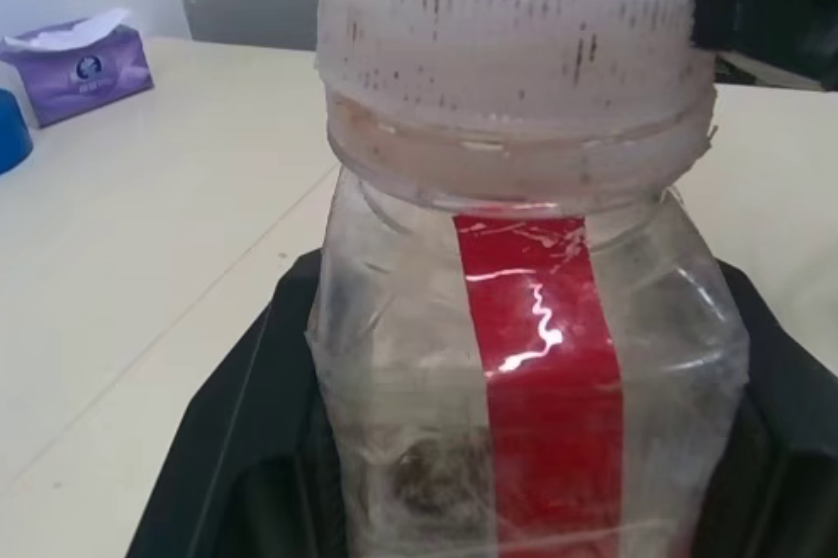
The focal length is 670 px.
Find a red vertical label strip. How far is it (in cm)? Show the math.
Position in the image: (552, 372)
Edge pixels: (489, 413), (622, 397)
Span in the image = sqrt((622 - 489)^2 + (413 - 397)^2) = 134 px
Physical span: about 1.2 cm
Depth = focal length * physical span / span in the image = 670 * 1.2 / 134 = 6.0 cm
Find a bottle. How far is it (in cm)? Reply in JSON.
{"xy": [469, 141], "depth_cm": 5.8}
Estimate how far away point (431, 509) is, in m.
0.062
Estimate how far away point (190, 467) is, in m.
0.058
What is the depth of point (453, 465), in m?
0.060
